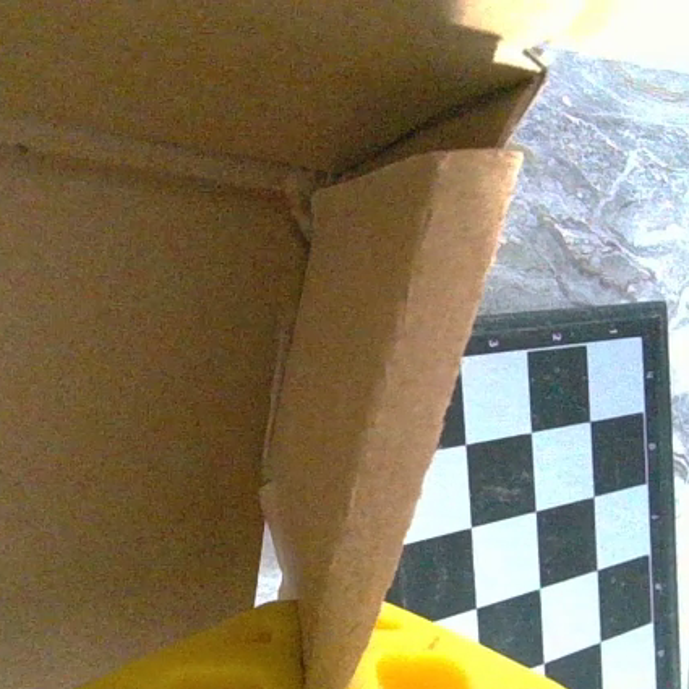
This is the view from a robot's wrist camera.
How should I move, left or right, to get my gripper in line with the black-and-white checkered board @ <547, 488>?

right

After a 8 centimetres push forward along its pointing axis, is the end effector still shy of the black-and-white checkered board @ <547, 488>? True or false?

true

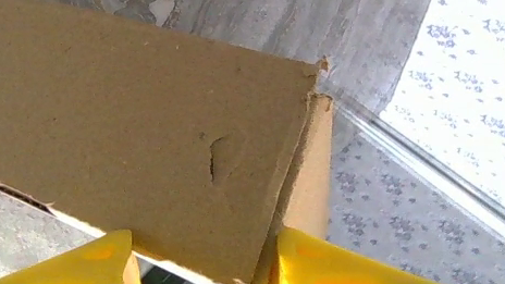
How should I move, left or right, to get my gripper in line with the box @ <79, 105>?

left

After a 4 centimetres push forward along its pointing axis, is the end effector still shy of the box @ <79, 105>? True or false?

false

